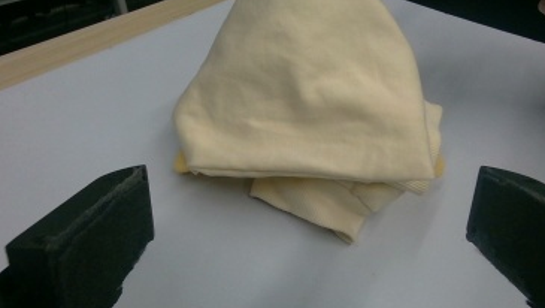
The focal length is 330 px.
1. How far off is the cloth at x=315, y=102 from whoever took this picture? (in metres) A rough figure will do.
0.19
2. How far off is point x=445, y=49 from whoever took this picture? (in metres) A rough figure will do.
0.40
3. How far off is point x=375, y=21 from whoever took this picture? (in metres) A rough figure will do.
0.20
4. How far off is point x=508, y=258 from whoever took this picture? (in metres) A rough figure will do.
0.07
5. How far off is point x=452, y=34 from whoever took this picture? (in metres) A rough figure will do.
0.43
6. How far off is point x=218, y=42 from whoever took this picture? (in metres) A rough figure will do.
0.22
